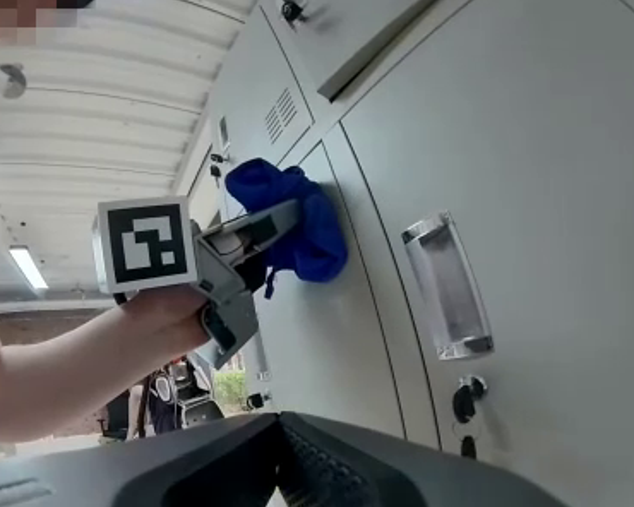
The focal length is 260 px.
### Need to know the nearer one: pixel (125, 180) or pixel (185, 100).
Between pixel (125, 180) and pixel (185, 100), the one that comes first in depth is pixel (185, 100).

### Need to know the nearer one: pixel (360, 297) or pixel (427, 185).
Between pixel (360, 297) and pixel (427, 185), the one that comes first in depth is pixel (427, 185).

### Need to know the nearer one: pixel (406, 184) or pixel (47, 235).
Between pixel (406, 184) and pixel (47, 235), the one that comes first in depth is pixel (406, 184).

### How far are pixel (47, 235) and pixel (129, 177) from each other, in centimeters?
Pixel (129, 177) lies at a distance from pixel (47, 235) of about 148 cm.

